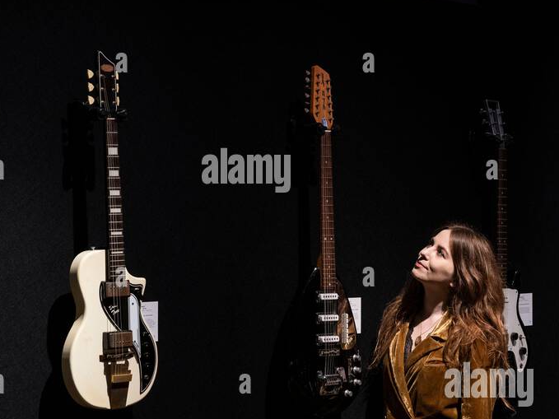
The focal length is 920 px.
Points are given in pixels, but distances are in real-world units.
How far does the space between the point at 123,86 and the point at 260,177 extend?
2.07 feet

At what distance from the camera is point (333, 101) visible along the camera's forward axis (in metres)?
3.70

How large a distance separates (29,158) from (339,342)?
129 cm

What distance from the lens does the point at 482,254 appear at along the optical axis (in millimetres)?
3036

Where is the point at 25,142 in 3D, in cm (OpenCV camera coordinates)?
(-87, -23, 313)

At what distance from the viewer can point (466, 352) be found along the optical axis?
111 inches

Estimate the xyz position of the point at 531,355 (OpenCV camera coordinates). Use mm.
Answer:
(1119, 648, 4118)

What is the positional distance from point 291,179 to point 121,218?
78 cm

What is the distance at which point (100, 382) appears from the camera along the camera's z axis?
9.76 feet

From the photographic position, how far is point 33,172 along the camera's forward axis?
314 cm

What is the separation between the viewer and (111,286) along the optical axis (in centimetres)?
298

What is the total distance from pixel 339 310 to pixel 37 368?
1103mm

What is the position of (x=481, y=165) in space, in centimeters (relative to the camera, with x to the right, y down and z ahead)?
(88, -19, 402)

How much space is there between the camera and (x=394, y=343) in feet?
9.97

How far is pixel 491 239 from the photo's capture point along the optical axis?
394cm

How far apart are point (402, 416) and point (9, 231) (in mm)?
1446

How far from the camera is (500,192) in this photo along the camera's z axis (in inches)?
152
